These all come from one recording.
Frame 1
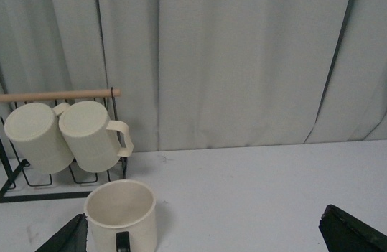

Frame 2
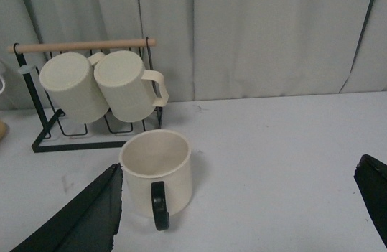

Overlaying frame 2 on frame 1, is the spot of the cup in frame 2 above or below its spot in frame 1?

Above

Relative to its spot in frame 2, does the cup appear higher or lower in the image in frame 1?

Lower

